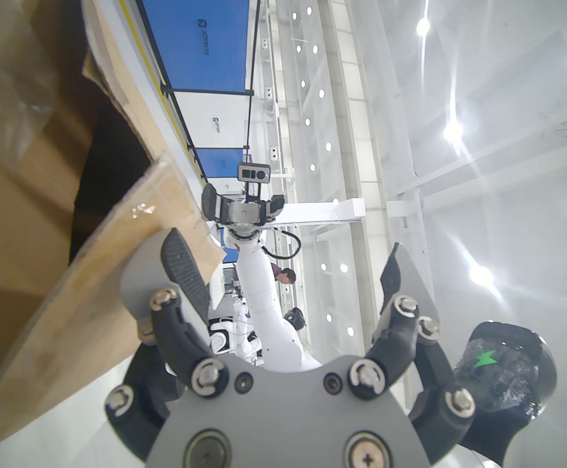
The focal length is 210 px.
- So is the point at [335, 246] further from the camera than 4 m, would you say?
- Yes
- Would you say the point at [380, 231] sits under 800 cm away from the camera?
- Yes
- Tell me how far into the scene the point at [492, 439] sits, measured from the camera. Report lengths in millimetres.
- 315 mm
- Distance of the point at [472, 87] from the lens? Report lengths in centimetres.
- 296.5 cm
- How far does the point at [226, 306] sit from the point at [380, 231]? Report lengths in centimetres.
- 403.8 cm
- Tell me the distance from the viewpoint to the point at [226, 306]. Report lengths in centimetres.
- 209.5 cm
